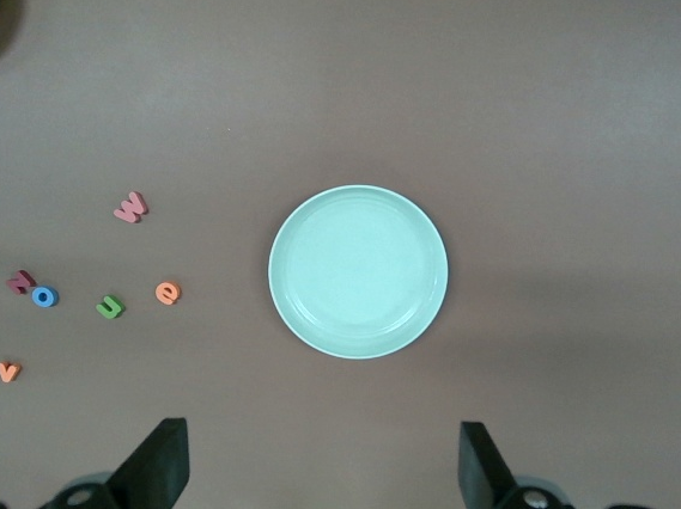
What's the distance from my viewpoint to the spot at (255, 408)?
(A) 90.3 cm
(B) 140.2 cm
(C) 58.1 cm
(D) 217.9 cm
C
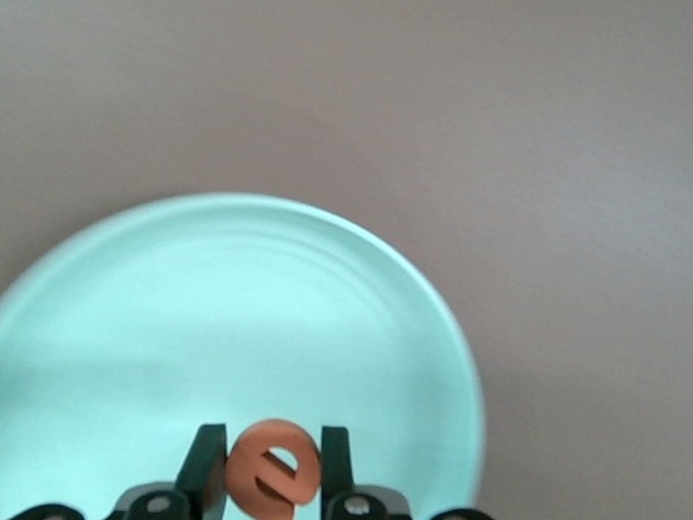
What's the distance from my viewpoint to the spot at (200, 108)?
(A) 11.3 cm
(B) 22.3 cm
B
